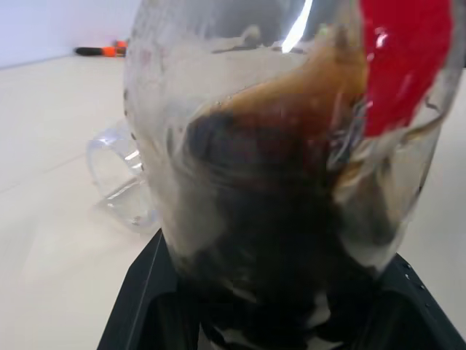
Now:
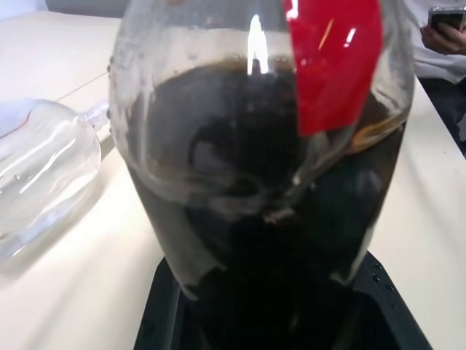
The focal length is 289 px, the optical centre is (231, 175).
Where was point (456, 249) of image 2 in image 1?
out of view
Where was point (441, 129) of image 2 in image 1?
out of view
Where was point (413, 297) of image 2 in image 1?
out of view
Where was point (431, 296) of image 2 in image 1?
out of view
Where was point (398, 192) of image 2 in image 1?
out of view
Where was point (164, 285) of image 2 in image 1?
on the gripper
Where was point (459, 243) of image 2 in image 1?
out of view
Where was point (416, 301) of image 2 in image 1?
out of view
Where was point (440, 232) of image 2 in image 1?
out of view
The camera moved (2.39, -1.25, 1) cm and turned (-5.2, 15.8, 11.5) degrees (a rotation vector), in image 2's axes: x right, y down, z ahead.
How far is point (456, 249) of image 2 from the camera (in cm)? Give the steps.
Match in image 1: out of view, so can't triangulate
Estimated depth: about 15.4 cm
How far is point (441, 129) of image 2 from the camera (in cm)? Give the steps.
Match in image 1: out of view, so can't triangulate
Estimated depth: about 24.6 cm
